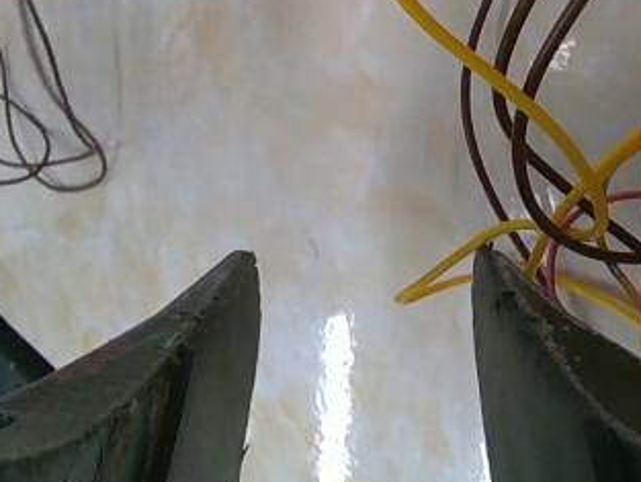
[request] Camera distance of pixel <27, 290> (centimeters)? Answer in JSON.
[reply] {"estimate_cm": 38.4}
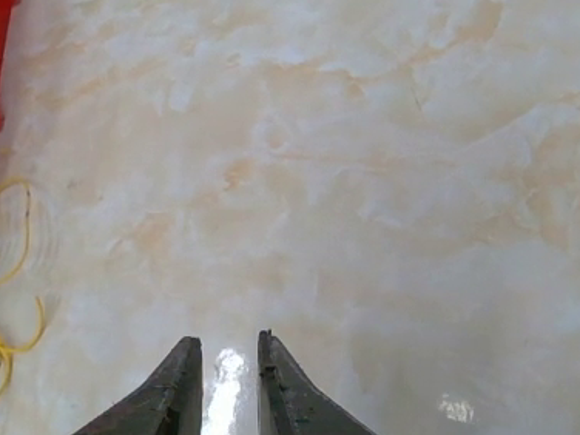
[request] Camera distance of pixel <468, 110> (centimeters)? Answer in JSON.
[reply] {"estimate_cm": 23.0}
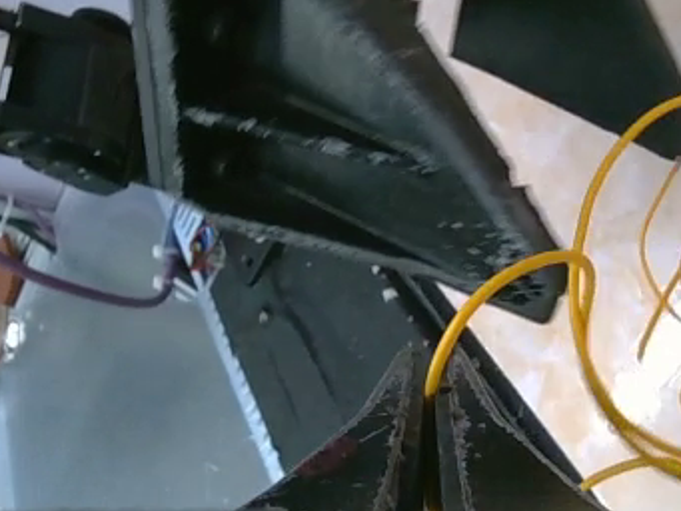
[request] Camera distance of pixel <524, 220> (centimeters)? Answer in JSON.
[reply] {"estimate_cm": 13.8}
